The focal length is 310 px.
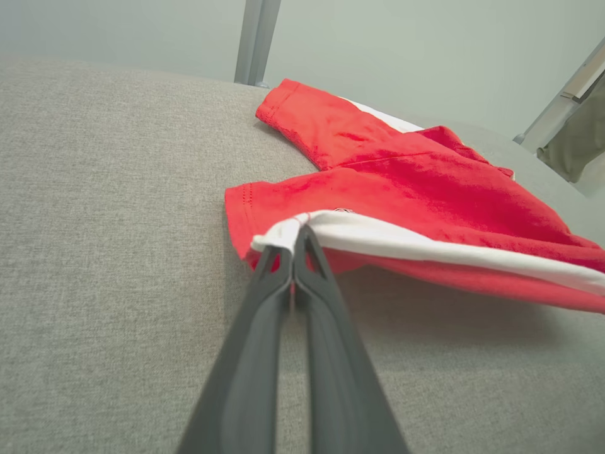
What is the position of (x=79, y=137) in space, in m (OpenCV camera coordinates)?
(-0.176, -0.070, 0.226)

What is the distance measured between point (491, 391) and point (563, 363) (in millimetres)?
87

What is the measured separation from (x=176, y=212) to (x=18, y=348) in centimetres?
11.1

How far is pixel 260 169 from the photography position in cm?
26.7

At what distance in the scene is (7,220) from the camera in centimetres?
16.6

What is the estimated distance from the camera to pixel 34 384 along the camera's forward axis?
0.423ft

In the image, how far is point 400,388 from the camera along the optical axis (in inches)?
7.46

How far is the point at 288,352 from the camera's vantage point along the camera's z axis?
17.3cm

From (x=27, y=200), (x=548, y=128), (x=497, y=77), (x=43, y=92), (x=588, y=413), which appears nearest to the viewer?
(x=27, y=200)

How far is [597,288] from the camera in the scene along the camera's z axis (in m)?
0.171

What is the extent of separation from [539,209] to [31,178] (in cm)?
37.9

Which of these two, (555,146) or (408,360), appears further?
(555,146)

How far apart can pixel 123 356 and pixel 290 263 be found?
121mm

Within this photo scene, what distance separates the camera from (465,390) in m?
0.204

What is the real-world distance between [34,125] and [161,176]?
0.112 meters

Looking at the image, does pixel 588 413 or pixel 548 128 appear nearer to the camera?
pixel 588 413

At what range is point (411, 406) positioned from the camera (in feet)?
0.610

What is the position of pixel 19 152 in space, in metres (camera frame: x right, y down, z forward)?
(-0.202, -0.053, 0.199)

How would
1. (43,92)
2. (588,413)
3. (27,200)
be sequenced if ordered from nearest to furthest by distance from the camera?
(27,200) < (588,413) < (43,92)

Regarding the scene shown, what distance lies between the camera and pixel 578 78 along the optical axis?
0.998 metres

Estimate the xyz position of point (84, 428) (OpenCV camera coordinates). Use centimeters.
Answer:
(-9.6, 8.9, 12.8)

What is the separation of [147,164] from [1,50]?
25.8cm
